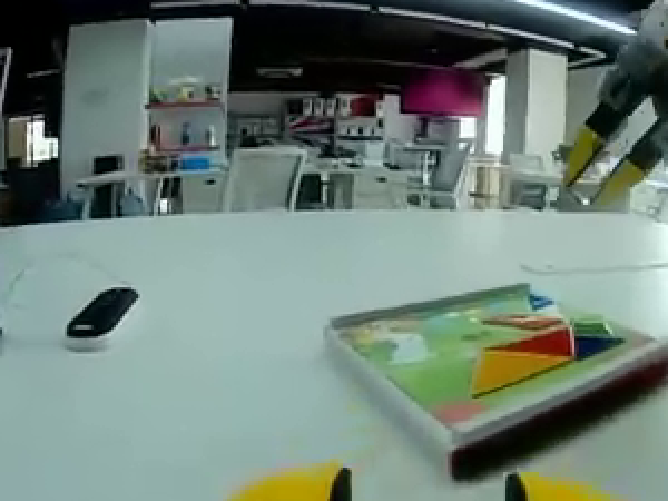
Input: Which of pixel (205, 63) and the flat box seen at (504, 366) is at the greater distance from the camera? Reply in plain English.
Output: That would be pixel (205, 63).
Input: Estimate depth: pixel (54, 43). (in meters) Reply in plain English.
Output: Somewhere near 4.42 m.
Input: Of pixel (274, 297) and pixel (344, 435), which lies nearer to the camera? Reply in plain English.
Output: Pixel (344, 435), I think.
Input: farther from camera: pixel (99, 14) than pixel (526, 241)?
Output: yes
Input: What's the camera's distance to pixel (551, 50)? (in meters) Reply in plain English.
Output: Around 5.17 m.
